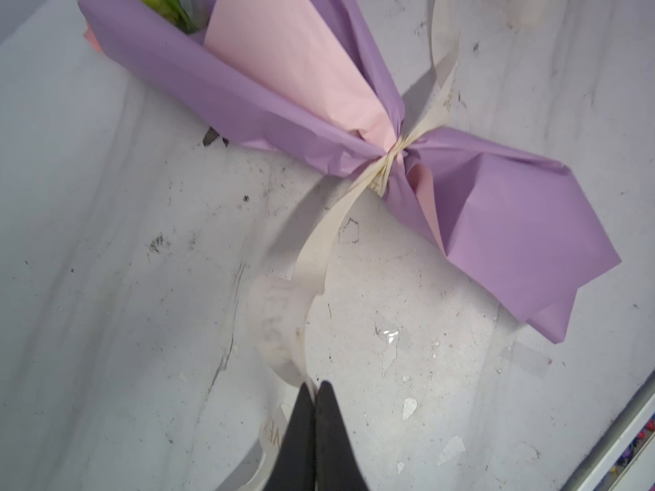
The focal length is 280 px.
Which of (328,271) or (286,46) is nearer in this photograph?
(286,46)

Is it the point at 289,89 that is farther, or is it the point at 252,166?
the point at 252,166

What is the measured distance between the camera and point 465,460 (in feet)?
0.80

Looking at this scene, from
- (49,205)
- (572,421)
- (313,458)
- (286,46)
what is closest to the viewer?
(313,458)

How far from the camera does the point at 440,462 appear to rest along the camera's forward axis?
0.24 m

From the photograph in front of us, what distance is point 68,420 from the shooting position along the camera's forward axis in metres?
0.26

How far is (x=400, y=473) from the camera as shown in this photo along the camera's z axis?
243mm

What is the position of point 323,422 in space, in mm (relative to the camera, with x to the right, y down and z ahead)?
(-1, 44, 75)

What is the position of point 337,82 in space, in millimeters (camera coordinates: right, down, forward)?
(7, -106, 191)

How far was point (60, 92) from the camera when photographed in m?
0.30

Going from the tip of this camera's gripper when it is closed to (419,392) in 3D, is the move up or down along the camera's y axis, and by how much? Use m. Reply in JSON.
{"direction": "down", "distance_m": 0.072}

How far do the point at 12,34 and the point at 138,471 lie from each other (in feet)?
1.56

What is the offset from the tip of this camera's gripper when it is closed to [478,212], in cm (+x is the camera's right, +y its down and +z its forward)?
(10.3, -7.0, 9.1)

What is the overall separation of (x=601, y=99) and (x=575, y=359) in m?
0.23

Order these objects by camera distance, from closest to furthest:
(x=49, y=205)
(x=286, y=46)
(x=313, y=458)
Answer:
(x=313, y=458) < (x=286, y=46) < (x=49, y=205)

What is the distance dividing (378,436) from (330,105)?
0.848 feet

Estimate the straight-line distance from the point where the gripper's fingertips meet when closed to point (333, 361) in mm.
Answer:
169

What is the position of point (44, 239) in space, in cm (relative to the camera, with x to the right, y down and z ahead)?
(-29.6, -0.5, 27.9)

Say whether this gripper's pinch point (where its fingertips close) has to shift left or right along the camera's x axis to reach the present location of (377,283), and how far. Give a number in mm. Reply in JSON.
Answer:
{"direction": "right", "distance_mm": 50}

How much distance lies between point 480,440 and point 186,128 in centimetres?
39.4

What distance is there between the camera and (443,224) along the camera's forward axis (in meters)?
0.19

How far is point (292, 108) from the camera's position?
20.2cm

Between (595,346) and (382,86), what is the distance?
27.5 cm

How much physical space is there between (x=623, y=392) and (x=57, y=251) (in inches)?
21.32

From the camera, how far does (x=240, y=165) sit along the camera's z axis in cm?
28.2

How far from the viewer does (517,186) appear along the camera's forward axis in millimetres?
195

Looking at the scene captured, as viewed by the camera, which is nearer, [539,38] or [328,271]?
[328,271]
